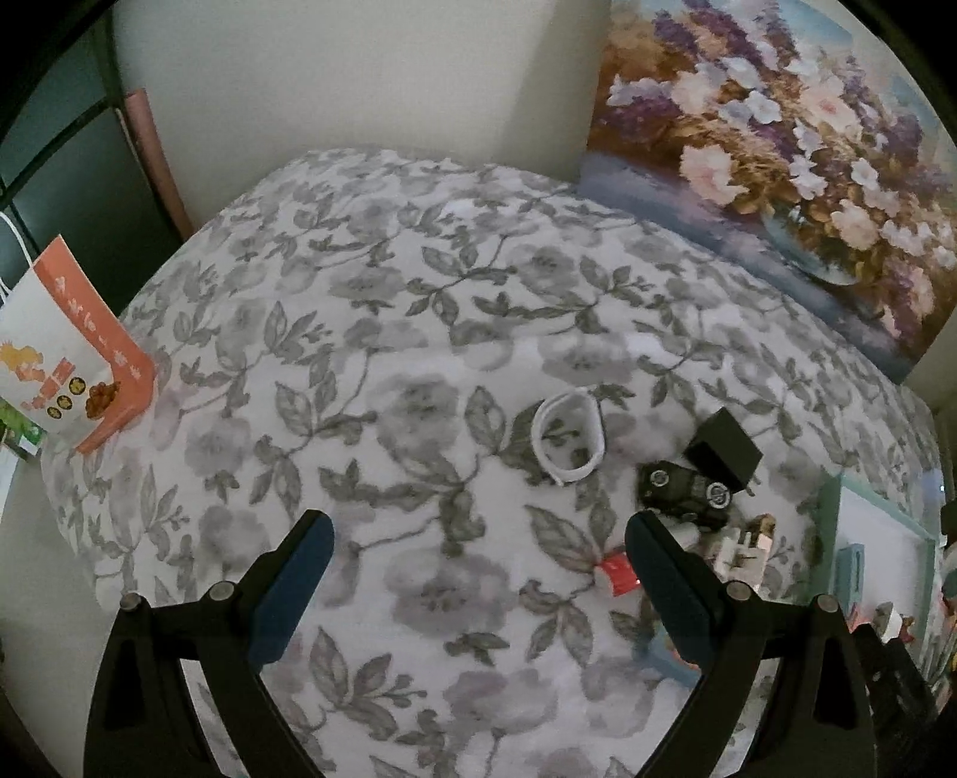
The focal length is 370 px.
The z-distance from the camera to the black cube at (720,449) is 20.9 centimeters.
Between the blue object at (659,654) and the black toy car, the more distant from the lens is the black toy car.
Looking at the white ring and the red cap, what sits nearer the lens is the red cap.
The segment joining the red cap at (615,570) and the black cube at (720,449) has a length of 11.0 centimeters.
